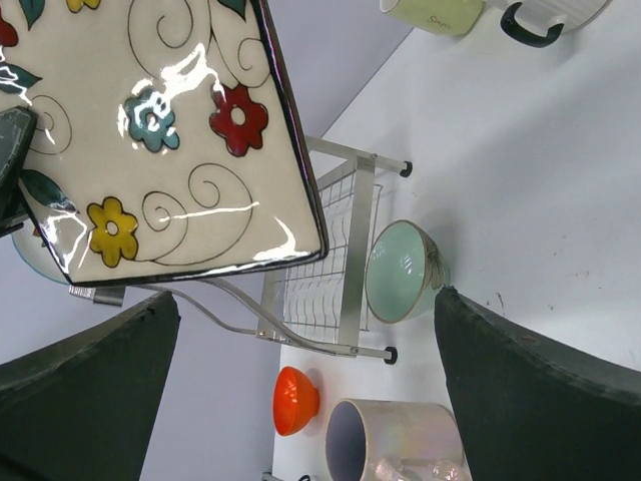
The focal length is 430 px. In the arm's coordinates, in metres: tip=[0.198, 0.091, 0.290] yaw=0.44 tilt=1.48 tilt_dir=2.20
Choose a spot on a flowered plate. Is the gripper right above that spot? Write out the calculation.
Flowered plate: at (168, 189)
Spot straight below the gripper: right of the image
Gap right in the image ≈ -0.086 m
Gap up in the image ≈ 0.086 m
Image right, in the arm's axes = (cos(yaw), sin(yaw)) = (cos(0.44), sin(0.44)) = (0.905, 0.426)
Image up, in the arm's axes = (-sin(yaw), cos(yaw)) = (-0.426, 0.905)
Move = gap right · image right + gap up · image up = -0.086 · (0.905, 0.426) + 0.086 · (-0.426, 0.905) = (-0.114, 0.041) m
New position = tip + move = (0.198, 0.091) + (-0.114, 0.041) = (0.084, 0.132) m
Distance to move = √((-0.114)² + 0.041²) = 0.121 m
Lined up (within 0.02 m)? 0.121 ≥ 0.02, so no
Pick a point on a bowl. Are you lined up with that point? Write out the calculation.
Bowl: at (407, 276)
Spot straight below the gripper: right of the image
Gap right in the image ≈ -0.262 m
Gap up in the image ≈ 0.157 m
Image right, in the arm's axes = (cos(yaw), sin(yaw)) = (cos(0.44), sin(0.44)) = (0.905, 0.426)
Image up, in the arm's axes = (-sin(yaw), cos(yaw)) = (-0.426, 0.905)
Move = gap right · image right + gap up · image up = -0.262 · (0.905, 0.426) + 0.157 · (-0.426, 0.905) = (-0.304, 0.030) m
New position = tip + move = (0.198, 0.091) + (-0.304, 0.030) = (-0.106, 0.121) m
Distance to move = √((-0.304)² + 0.030²) = 0.305 m
Lined up (within 0.02 m)? 0.305 ≥ 0.02, so no
